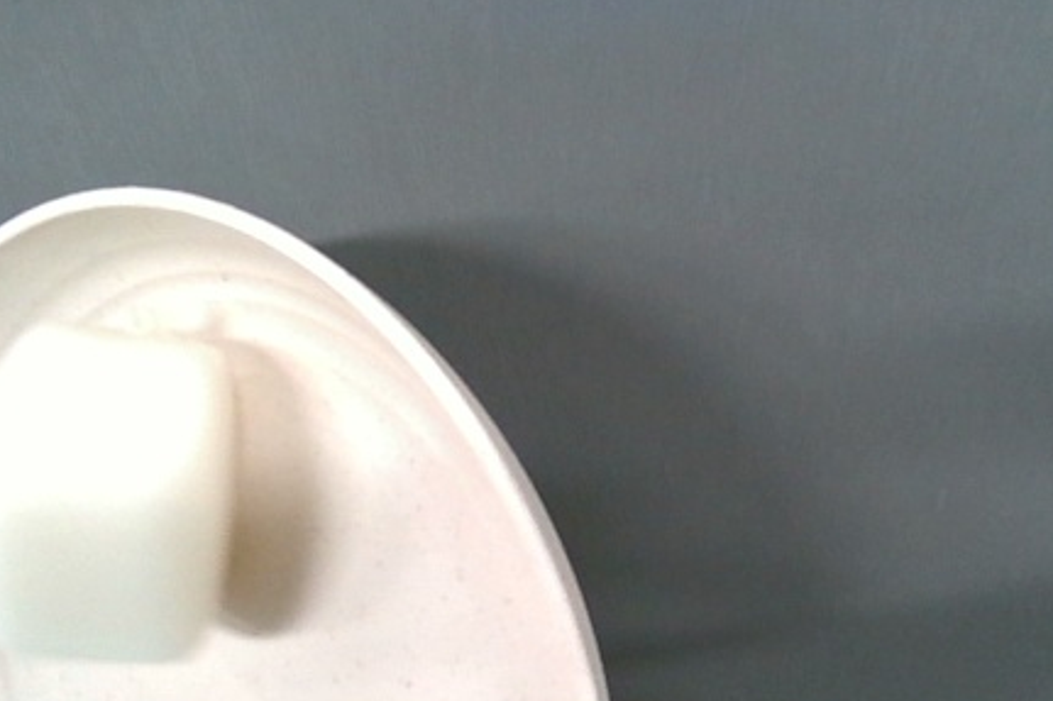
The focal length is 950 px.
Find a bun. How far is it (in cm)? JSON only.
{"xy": [101, 499], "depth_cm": 19.4}
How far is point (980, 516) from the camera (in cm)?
24.1
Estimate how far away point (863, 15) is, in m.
0.212
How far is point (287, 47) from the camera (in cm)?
21.9
